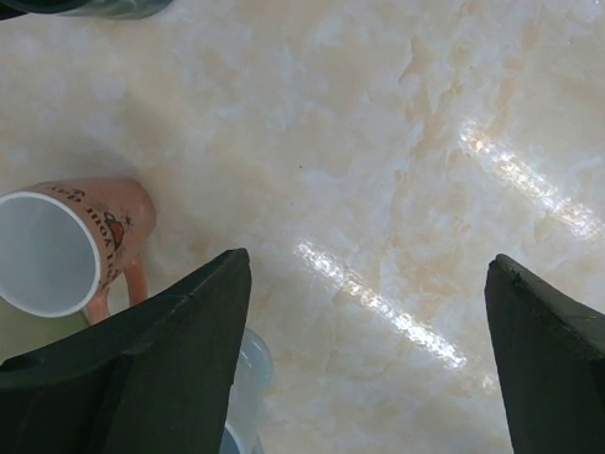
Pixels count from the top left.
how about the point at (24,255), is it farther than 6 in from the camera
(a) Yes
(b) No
(a)
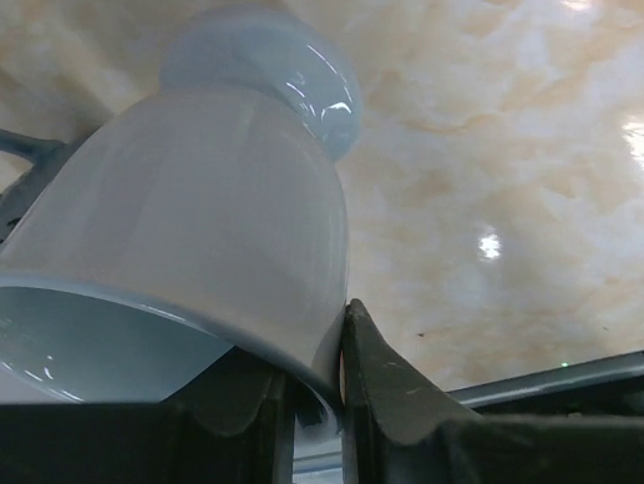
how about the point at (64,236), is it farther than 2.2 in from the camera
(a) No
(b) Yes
(b)
